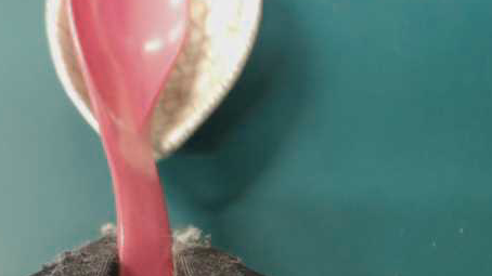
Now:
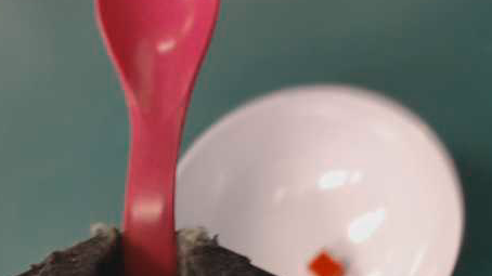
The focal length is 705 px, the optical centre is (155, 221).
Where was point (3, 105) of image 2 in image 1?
out of view
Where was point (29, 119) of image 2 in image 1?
out of view
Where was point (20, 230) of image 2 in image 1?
out of view
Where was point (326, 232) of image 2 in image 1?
out of view
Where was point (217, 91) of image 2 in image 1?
out of view
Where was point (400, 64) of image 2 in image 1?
out of view
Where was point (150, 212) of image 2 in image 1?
moved
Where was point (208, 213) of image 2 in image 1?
out of view
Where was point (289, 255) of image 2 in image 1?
out of view
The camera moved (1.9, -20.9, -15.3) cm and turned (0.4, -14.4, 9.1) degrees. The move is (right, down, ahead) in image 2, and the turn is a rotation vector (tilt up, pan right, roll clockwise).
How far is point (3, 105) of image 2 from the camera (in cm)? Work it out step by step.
Match in image 1: out of view, so can't triangulate
Estimated depth ≈ 57.2 cm
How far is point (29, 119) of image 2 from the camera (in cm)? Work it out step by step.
Match in image 1: out of view, so can't triangulate
Estimated depth ≈ 55.4 cm
